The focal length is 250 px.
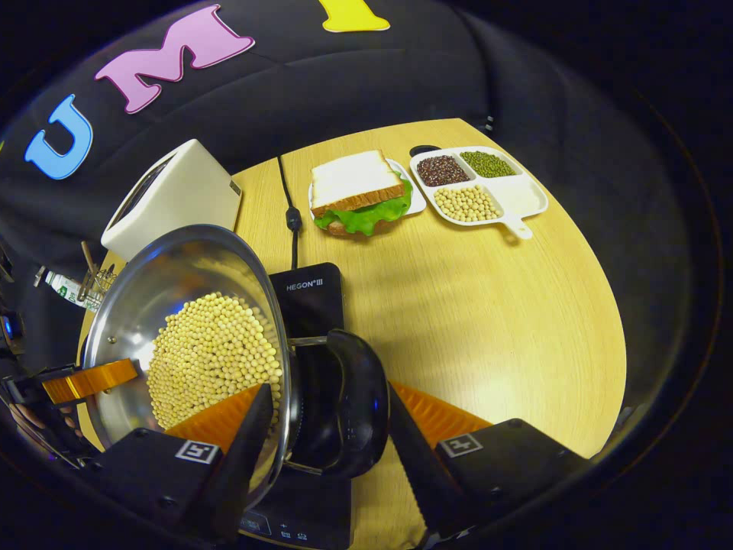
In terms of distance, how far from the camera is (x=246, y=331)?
0.178 metres

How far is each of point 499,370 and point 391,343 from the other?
10.1 cm

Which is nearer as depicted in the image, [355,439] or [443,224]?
[355,439]

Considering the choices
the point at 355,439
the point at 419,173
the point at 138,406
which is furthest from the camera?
the point at 419,173

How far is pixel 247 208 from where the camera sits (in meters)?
0.360

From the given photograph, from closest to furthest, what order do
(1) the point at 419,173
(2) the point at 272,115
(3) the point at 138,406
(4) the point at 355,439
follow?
(4) the point at 355,439, (3) the point at 138,406, (1) the point at 419,173, (2) the point at 272,115

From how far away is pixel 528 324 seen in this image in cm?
18.0

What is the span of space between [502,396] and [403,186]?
0.237 metres

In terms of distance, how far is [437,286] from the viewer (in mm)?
220

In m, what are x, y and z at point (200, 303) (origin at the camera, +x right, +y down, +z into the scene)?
(-0.162, 0.032, 0.201)

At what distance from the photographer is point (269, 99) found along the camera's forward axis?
384 millimetres

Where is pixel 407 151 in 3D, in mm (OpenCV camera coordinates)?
(74, -219, 341)

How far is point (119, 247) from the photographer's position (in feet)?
0.579

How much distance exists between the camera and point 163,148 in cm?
37.5

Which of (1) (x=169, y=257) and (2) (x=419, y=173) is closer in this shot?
(1) (x=169, y=257)

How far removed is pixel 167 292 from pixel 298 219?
181 mm

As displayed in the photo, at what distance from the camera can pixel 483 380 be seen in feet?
0.546

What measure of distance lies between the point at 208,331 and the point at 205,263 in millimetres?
71

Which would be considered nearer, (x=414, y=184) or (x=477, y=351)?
(x=477, y=351)

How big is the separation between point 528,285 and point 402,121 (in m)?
0.565

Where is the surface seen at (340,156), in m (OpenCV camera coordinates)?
(-0.036, -0.230, 0.374)

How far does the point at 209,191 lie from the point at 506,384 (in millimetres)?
433

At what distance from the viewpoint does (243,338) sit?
176 mm
